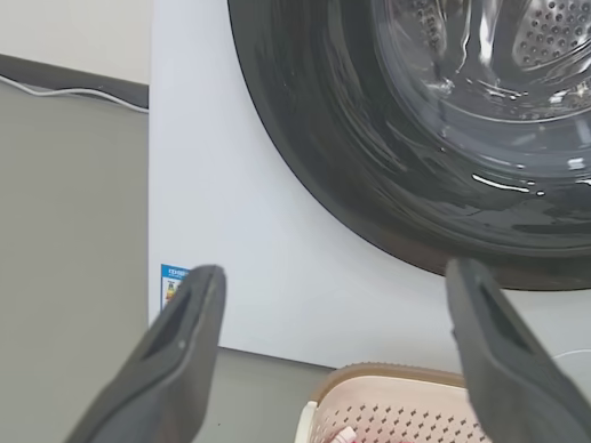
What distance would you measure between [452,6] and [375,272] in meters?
0.284

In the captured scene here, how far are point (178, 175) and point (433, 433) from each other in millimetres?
386

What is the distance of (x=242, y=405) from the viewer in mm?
678

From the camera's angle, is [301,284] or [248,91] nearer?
[248,91]

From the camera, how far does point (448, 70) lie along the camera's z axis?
500mm

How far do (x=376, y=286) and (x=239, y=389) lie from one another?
0.221 meters

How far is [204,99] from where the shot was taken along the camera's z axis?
1.744ft

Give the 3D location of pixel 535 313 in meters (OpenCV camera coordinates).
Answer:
(0.271, 0.103, 0.610)

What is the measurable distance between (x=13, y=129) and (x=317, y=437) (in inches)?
33.72

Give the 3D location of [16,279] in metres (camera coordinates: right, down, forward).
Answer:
(-0.382, 0.079, 0.798)

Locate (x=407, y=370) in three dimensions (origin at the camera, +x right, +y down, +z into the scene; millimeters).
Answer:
(113, 150, 555)

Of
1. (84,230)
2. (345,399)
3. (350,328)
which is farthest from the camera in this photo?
(84,230)

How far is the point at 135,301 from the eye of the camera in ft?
2.626

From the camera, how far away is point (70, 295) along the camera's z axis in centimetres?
79.1

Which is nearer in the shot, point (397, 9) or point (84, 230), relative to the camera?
point (397, 9)

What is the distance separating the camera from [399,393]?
57.0 centimetres

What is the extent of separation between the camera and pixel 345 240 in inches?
23.43

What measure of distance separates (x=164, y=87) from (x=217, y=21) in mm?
86

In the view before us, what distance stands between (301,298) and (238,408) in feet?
0.505

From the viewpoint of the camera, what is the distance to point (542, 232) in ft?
1.683

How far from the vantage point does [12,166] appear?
99.4 centimetres

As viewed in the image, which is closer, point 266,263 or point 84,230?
point 266,263

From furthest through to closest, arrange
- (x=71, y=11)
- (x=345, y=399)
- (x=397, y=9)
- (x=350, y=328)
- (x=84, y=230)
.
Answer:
(x=71, y=11) > (x=84, y=230) > (x=350, y=328) > (x=345, y=399) > (x=397, y=9)
